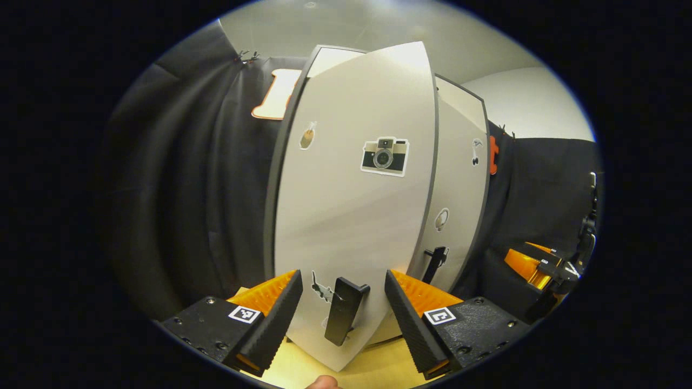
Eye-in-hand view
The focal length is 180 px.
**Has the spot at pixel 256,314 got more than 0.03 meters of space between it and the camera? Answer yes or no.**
Yes.

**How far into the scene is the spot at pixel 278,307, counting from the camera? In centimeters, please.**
It's roughly 7.9 centimeters from the lens.

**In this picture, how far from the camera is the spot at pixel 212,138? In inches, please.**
It's about 18.8 inches away.

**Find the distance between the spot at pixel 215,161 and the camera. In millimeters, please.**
Around 509 millimeters.

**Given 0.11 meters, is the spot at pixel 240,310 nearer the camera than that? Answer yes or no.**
Yes.

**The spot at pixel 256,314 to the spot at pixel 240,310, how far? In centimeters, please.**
Roughly 1.1 centimeters in a straight line.

